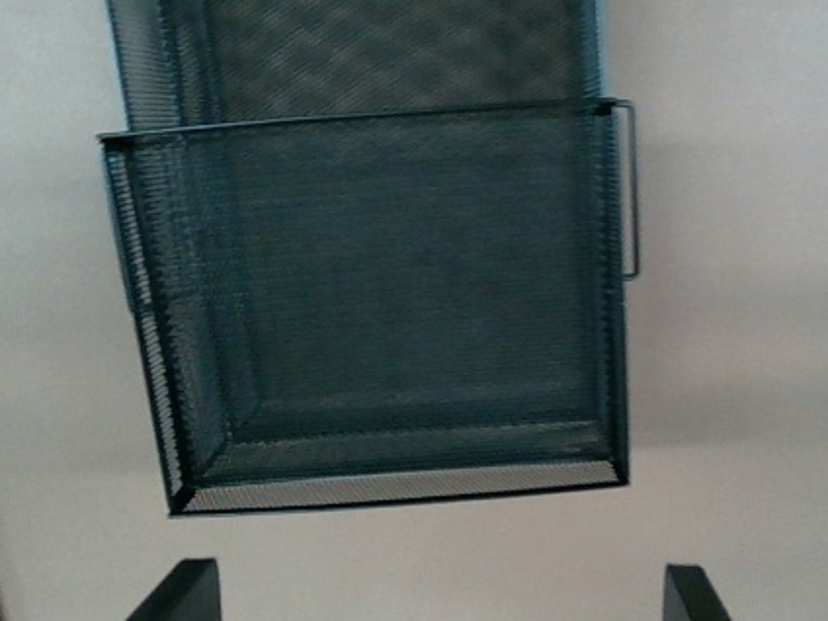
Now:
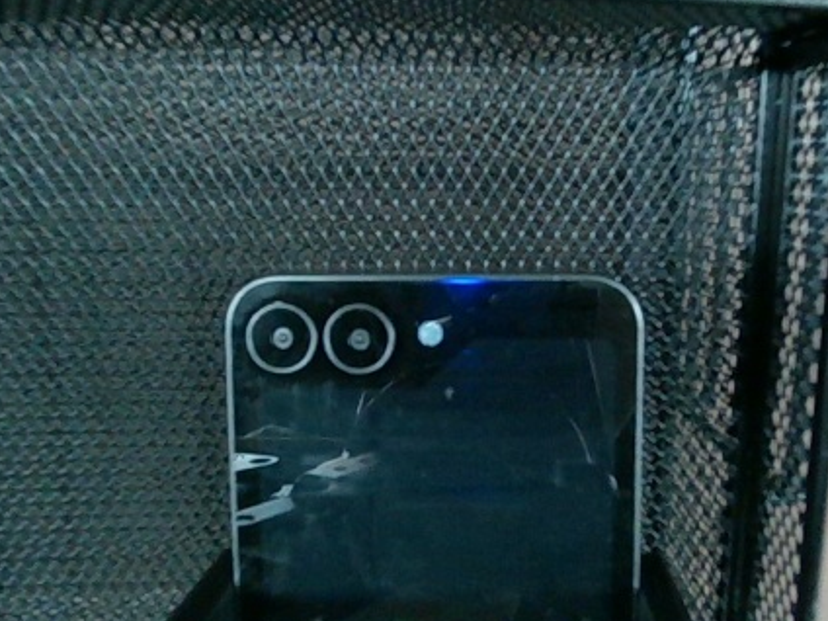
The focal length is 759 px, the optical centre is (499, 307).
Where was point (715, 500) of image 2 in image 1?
[601, 284]
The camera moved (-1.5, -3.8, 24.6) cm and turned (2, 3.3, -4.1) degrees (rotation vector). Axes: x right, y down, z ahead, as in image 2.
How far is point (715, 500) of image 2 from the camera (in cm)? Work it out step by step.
In image 1: (601, 284)
Lens distortion: small
With the camera's turn undone = (601, 284) rotated by (-2, -3.3, 4.1) degrees = (557, 316)
Shift in y = 316 - 500 = -184 px
Pixels from centre = 316 - 307 = 9 px
Depth = (focal length · move down - pixels from centre · move ahead) / shift = (759 · (-3.8) - 9 · 24.6) / (-184) = (-2884.2 - 221.4) / (-184) = -3105.6 / (-184) = 16.9 cm
